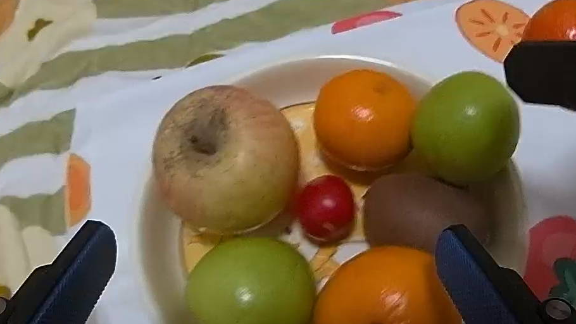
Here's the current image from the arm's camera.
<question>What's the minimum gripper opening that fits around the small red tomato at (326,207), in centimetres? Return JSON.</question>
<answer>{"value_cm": 3.0}</answer>
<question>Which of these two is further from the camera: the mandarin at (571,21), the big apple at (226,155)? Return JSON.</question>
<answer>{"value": "big apple"}</answer>
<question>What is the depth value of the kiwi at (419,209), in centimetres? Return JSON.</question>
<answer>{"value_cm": 16.0}</answer>
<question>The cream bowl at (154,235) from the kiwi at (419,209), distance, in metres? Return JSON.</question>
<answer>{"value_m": 0.130}</answer>
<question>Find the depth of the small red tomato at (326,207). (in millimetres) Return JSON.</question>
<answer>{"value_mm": 179}</answer>
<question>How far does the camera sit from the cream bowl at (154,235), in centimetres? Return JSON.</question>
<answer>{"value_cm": 18.6}</answer>
